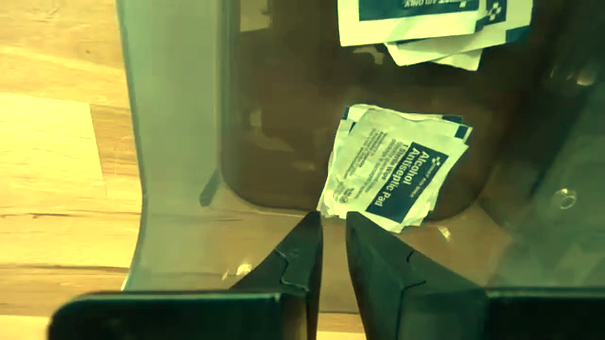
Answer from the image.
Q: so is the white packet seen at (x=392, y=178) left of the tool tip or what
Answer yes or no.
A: No.
